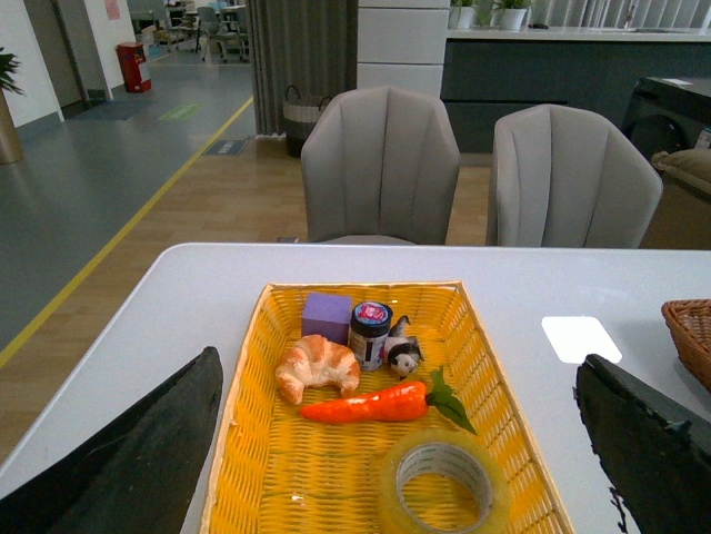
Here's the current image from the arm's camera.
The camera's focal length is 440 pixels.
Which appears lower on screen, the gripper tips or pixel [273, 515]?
pixel [273, 515]
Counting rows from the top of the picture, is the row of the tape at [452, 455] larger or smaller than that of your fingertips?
larger
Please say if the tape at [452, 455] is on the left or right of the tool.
right
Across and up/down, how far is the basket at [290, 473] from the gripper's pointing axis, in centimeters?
7.0 left; 31.0 down
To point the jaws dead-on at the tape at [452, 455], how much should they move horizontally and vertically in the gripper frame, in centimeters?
8.3 right; 28.3 down
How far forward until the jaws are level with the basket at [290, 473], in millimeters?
194
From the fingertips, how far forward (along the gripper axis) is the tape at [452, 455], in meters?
0.193
